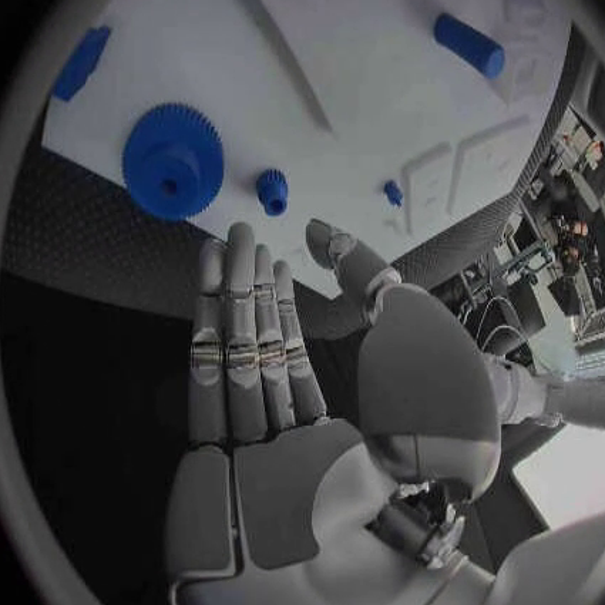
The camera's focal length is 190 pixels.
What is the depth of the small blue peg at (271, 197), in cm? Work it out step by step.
True size ≈ 2.5 cm
Opposite edges: (271, 170), (271, 215)
Size in pixels = 215 − 170 = 45 px
Depth = focal length × true size / size in pixels = 190 × 2.5 / 45 = 10.6 cm
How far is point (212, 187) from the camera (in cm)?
8.3
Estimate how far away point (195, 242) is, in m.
0.14
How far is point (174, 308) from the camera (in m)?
0.20
